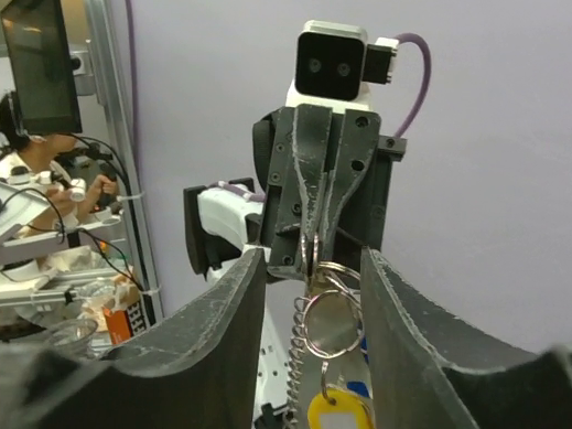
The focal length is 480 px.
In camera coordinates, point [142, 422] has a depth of 5.3 centimeters.
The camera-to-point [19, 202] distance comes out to 65.1 centimeters.
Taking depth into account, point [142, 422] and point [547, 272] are 93.2 centimeters apart.
